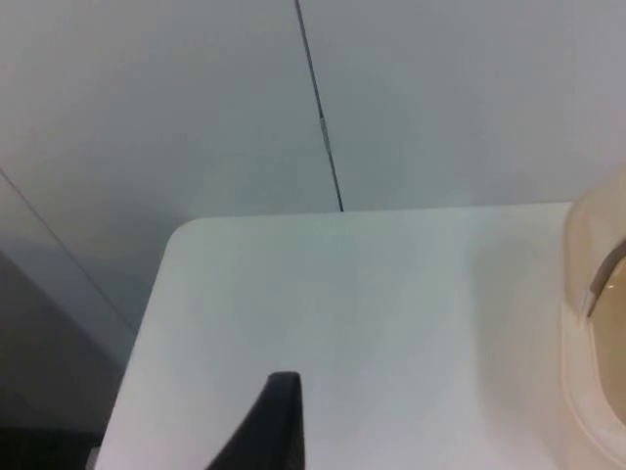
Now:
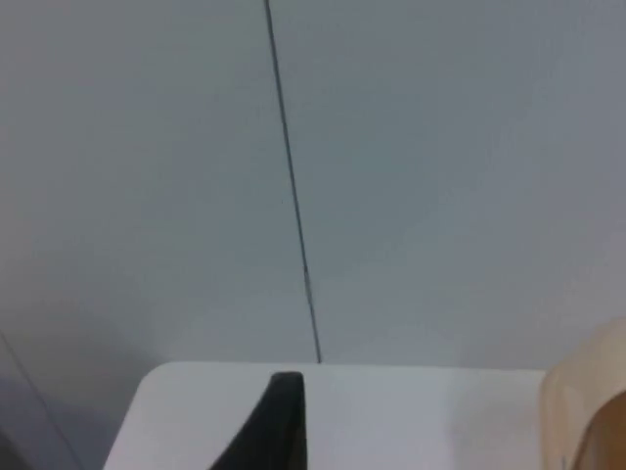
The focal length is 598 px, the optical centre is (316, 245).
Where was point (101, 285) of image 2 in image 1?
[114, 146]
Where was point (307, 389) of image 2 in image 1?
[327, 236]
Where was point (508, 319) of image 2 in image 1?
[533, 152]
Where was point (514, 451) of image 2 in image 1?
[537, 282]
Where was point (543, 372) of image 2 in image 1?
[568, 204]
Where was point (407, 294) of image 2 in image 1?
[427, 134]
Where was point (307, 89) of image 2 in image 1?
out of view
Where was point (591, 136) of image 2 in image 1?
out of view
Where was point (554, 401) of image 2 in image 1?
[578, 231]
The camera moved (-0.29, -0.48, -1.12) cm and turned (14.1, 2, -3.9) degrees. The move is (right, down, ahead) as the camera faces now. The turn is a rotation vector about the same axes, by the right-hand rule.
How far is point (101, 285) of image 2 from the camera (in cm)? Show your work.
Same point in image 1: (114, 146)
Lens distortion: small
Corrected for the turn = (114, 146) rotated by (-14.1, -2, 3.9) degrees = (95, 280)
Shift in x = 95 − 101 = -6 px, too small to triangulate
Depth by eye ≈ 67.6 cm
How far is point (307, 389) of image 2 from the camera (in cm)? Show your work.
Same point in image 1: (327, 236)
Lens distortion: small
Corrected for the turn = (327, 236) rotated by (-14.1, -2, 3.9) degrees = (302, 386)
Shift in x = 302 − 307 = -5 px, too small to triangulate
Depth by eye ≈ 70.4 cm
